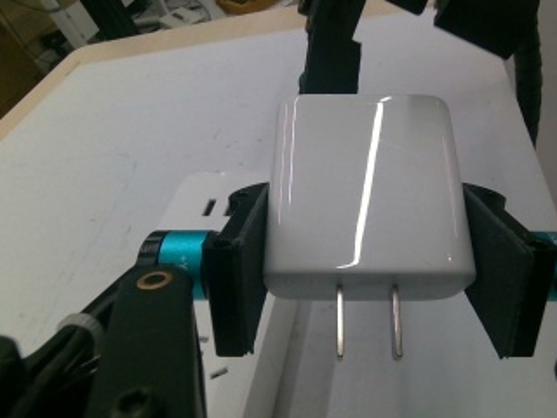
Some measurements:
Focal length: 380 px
A helper must lay a rope straight from the camera to one object. Which requires the longest rope, the power strip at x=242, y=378 or the white charger?
Answer:
the power strip
Should a planner that only sees the left half of the picture be able to grasp the white charger?
Answer:
no
With scissors working up from the picture's bottom, which of the white charger or the power strip do they reach first?
Answer:
the power strip
To stretch a string straight from the camera to one object, which needs the longer string, the power strip or the white charger?
Answer:
the power strip
Does dragging the white charger rightward take it away from the middle of the image?
Answer:
yes
